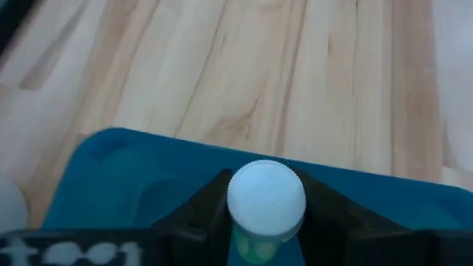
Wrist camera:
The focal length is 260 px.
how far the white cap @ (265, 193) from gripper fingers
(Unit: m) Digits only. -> 0.028
